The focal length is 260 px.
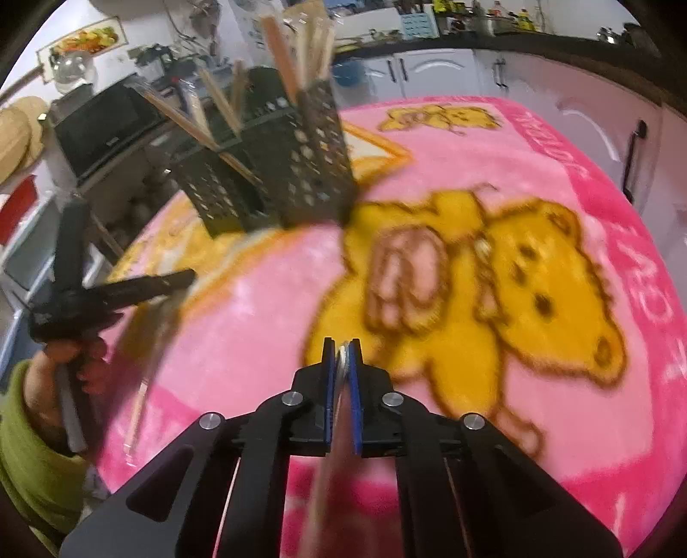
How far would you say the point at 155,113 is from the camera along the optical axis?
661mm

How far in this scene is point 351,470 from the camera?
101mm

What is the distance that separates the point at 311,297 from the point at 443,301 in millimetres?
87

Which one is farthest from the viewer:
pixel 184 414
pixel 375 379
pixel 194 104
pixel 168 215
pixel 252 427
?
pixel 168 215

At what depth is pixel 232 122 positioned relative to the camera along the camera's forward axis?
0.722 feet

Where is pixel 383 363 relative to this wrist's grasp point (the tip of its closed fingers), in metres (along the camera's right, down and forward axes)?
(0.022, 0.007, 0.006)

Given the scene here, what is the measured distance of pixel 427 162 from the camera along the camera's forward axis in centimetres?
26.1

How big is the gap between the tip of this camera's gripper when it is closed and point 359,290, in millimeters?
55

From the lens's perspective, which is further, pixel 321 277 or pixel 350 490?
pixel 321 277

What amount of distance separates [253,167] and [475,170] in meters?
0.216

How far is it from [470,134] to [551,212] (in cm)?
20.9

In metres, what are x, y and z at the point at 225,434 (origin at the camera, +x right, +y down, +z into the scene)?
(-0.034, 0.045, 0.062)

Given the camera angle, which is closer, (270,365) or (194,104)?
(270,365)

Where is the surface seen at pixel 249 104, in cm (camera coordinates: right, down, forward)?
(-9.7, -18.8, 22.2)

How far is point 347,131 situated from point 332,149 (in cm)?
26.8

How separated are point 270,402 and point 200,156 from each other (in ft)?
0.762

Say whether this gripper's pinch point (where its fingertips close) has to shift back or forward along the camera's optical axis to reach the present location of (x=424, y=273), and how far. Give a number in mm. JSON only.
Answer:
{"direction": "forward", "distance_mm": 38}

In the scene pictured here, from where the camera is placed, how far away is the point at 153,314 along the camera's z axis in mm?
230

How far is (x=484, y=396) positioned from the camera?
105 mm

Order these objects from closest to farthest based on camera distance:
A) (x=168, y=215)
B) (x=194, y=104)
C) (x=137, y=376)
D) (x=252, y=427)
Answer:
(x=252, y=427), (x=137, y=376), (x=194, y=104), (x=168, y=215)

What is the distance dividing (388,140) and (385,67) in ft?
3.621

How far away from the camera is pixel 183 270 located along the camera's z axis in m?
0.234

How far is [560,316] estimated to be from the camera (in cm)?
11.4

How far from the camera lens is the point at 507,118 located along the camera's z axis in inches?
12.67

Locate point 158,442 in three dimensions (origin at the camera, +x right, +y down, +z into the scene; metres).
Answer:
(-0.133, 0.117, 0.130)

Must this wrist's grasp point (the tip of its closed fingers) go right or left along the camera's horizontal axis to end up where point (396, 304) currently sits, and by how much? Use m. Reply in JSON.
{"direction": "right", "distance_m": 0.033}

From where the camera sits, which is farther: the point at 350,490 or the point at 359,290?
the point at 359,290
